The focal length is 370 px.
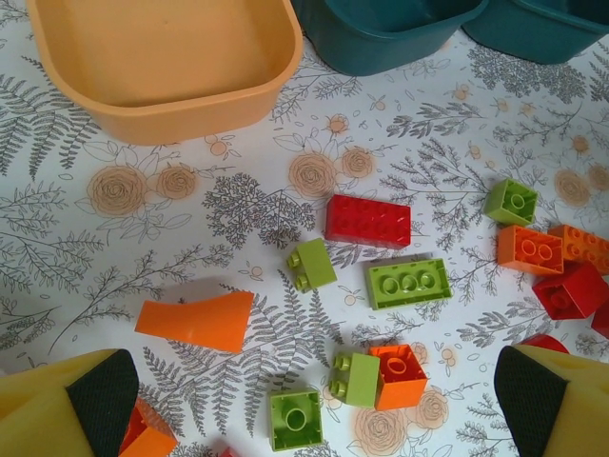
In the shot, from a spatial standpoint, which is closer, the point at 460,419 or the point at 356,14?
the point at 460,419

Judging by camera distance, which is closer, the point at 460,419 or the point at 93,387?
the point at 93,387

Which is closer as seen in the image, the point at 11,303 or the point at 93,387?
the point at 93,387

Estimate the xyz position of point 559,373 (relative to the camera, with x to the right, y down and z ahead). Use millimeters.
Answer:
(50, 29, 73)

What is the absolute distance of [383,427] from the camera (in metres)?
0.261

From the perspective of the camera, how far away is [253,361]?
0.255 m

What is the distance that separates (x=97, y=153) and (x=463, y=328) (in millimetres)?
312

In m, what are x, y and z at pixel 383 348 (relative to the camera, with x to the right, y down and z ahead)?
(0.054, 0.086, 0.266)

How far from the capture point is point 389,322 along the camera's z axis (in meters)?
0.283

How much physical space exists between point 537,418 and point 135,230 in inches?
10.01

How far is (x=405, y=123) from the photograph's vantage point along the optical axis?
0.338 meters

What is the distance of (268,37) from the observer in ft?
0.981

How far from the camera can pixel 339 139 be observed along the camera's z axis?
0.318m

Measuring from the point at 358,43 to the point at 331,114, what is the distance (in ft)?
0.202

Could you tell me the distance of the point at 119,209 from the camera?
0.264 metres

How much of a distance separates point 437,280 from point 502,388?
0.206 m

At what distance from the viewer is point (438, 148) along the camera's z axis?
1.110 feet

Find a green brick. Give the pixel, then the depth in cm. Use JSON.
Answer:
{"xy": [295, 417], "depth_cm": 23.2}
